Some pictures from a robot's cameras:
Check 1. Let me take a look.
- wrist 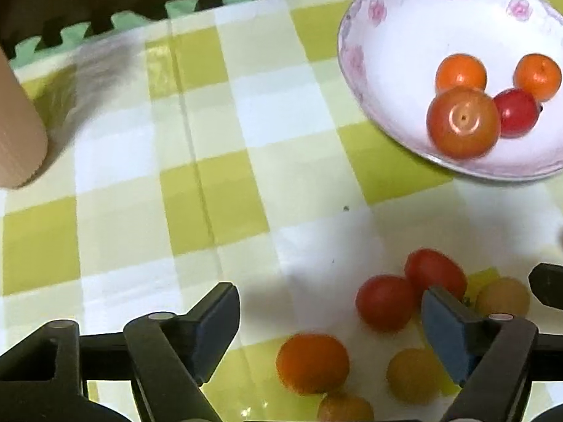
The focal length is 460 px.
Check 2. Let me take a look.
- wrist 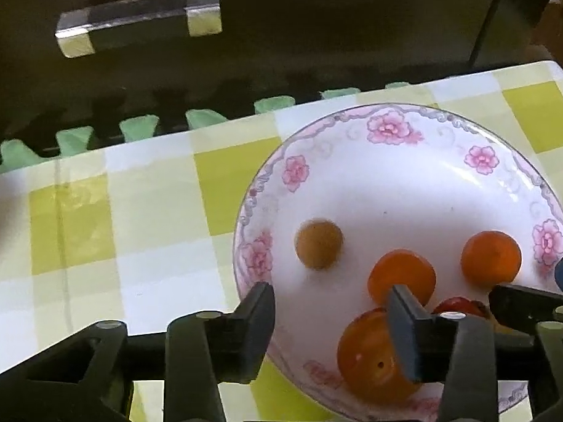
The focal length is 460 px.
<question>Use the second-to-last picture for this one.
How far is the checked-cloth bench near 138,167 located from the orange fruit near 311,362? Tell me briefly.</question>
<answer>Close to 6 in.</answer>
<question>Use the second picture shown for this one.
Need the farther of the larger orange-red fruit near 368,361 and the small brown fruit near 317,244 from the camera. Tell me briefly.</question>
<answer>The small brown fruit lies farther out.</answer>
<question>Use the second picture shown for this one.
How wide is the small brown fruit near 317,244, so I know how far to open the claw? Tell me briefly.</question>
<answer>I'd say 1 in.</answer>
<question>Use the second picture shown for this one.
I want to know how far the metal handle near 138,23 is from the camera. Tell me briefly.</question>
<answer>8 in.</answer>
